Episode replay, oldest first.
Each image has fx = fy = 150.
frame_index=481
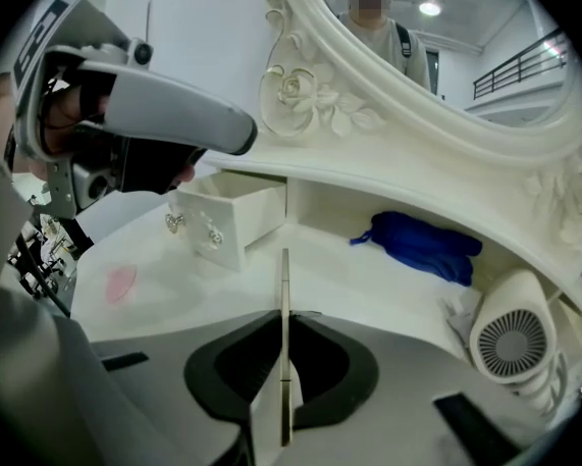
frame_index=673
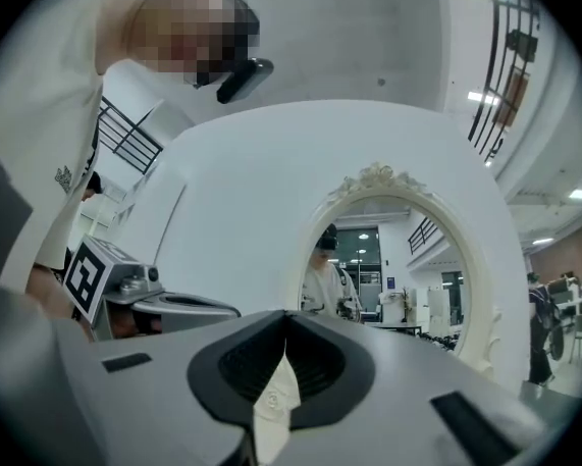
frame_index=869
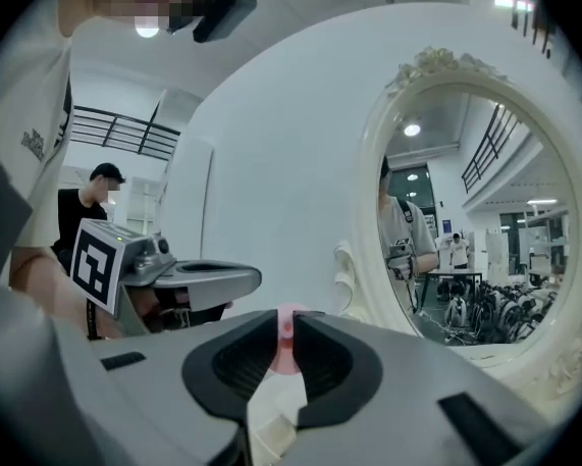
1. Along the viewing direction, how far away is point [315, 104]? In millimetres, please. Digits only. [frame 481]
201
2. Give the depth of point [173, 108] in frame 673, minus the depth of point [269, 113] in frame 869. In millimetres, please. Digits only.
2166
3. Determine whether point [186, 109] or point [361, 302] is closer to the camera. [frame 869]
point [361, 302]
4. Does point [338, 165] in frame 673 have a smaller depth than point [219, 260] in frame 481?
no
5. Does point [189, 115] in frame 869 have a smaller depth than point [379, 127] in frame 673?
no
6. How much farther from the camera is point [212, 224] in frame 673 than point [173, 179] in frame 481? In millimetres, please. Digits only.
580
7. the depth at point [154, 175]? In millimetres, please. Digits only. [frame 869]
2339
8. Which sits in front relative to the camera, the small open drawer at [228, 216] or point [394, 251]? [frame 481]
small open drawer at [228, 216]
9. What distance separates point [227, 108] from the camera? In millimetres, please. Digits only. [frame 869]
943
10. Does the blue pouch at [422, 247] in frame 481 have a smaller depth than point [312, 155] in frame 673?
yes
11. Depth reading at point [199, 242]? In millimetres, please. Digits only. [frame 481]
156
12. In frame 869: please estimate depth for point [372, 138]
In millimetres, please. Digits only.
268
